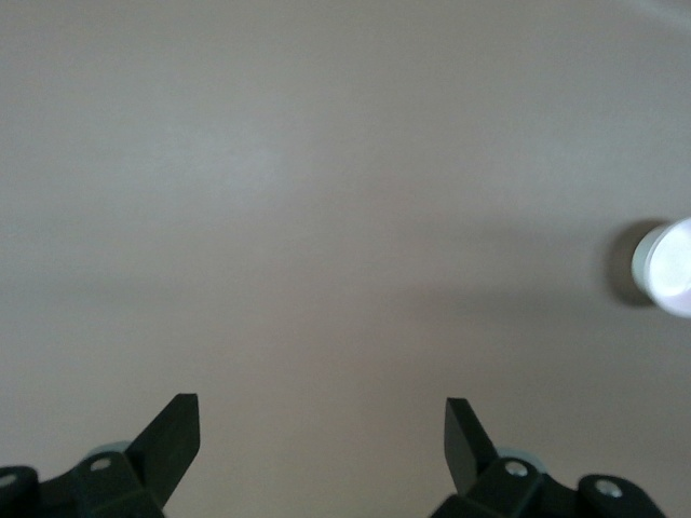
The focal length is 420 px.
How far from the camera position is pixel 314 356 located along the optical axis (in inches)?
22.88

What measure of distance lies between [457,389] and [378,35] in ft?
1.567

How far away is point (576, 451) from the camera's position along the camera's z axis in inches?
23.11

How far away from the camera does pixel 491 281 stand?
21.96 inches

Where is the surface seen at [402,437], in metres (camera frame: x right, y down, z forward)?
(0.076, 0.248, 0.594)

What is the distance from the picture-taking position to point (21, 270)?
1.895ft

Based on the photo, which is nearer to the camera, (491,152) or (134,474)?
(134,474)

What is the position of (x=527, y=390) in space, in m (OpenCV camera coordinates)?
(0.248, 0.176, 0.577)

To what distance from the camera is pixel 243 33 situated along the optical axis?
20.60 inches

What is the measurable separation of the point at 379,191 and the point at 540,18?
0.287m

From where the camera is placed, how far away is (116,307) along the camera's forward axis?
0.581 metres

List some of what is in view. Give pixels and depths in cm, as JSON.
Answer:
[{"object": "pink bowl", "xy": [666, 266], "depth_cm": 53.7}]

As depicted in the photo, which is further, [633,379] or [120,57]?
[633,379]

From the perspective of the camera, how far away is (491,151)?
1.753ft

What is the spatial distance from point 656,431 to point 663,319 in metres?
0.159

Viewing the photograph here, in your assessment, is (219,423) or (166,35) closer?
(166,35)

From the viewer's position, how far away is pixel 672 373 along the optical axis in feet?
1.860

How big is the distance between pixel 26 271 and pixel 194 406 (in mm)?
584
